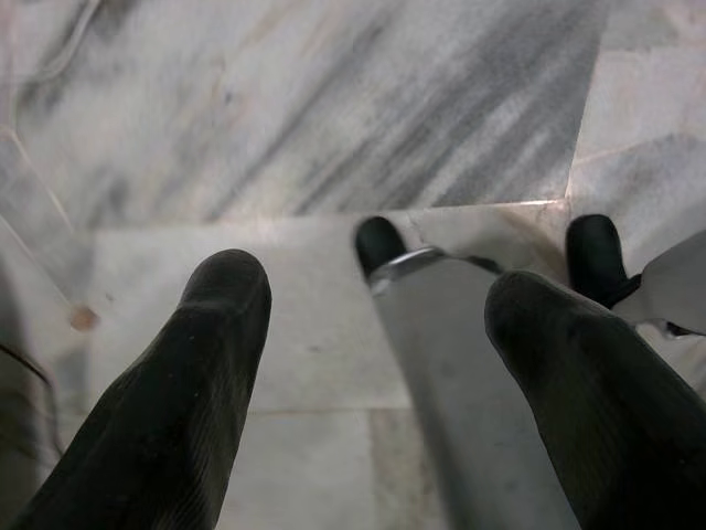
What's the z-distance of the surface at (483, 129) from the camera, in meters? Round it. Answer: ~0.62 meters
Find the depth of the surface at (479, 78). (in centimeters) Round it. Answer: ~61 centimeters
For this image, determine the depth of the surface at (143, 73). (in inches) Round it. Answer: ~24 inches
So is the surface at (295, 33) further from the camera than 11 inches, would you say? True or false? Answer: true
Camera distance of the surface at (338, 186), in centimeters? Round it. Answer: ~63 centimeters
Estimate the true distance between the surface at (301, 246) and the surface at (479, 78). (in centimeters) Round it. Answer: ~34 centimeters
